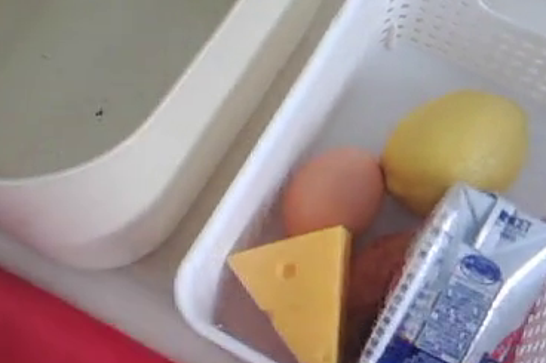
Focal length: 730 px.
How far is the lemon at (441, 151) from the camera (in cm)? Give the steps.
True size ≈ 6.8 cm
Edge pixels: (381, 168), (528, 128)
Apparent size = √((528 - 381)² + (168 - 128)²) = 152 px
Depth = focal length · true size / apparent size = 730 · 6.8 / 152 = 32.7 cm
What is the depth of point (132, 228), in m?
0.301
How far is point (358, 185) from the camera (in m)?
0.329
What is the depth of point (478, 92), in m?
0.331
